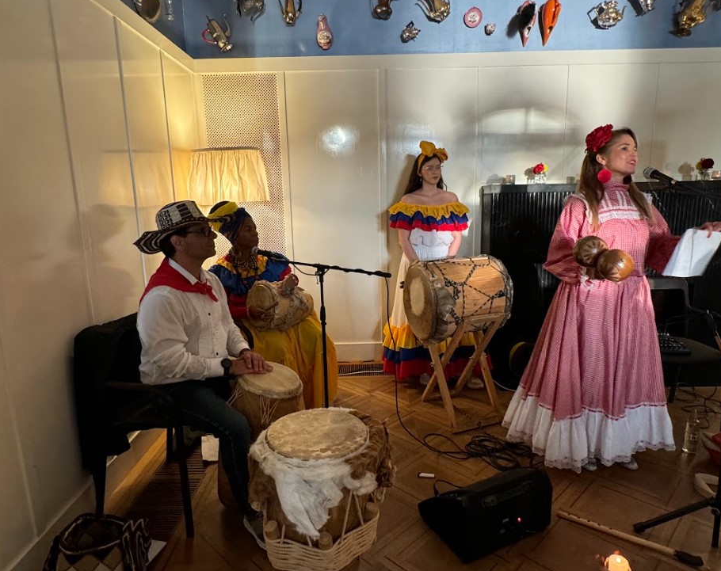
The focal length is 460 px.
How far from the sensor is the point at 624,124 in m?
3.44

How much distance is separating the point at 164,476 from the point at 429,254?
202 centimetres

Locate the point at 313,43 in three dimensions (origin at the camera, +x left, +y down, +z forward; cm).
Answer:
(34, -178, 341)

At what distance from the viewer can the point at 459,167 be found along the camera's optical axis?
11.6 ft

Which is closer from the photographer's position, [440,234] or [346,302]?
[440,234]

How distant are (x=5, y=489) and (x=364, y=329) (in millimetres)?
2579

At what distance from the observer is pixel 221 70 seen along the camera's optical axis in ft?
11.2

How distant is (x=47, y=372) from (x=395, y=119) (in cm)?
274

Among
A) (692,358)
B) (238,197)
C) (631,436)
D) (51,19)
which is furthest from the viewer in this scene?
(238,197)

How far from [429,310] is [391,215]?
106 centimetres

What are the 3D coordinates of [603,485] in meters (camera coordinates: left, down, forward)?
(-1.12, 0.92, 2.11)

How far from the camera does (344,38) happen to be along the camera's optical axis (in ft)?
11.2

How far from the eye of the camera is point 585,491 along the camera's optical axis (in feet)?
6.78

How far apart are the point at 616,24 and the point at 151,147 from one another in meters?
3.30

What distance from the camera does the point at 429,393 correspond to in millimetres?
3087

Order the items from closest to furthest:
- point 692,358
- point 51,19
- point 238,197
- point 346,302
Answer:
point 51,19
point 692,358
point 238,197
point 346,302

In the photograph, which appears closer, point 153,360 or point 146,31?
point 153,360

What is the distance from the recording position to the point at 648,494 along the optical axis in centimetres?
204

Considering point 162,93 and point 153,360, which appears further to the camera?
point 162,93

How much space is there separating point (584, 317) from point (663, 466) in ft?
2.94

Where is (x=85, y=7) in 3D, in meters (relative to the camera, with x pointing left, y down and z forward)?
(1.19, -1.21, 2.03)

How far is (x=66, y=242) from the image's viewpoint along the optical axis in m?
1.86

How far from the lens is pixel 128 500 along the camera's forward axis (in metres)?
2.11
